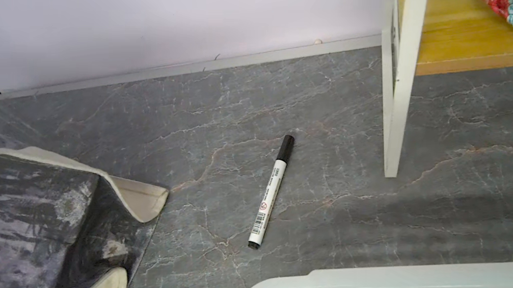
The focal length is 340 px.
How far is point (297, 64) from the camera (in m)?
0.478
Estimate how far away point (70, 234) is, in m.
0.331
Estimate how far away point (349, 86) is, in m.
0.440
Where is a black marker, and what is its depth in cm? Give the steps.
Pixel: (259, 227)
Endpoints: (252, 247), (289, 135)
Size in the image = sqrt((289 - 252)^2 + (247 - 135)^2) = 118 px
Real size ≈ 13.6 cm
Distance = focal length * real size / size in the image = 340 * 13.6 / 118 = 39.2 cm
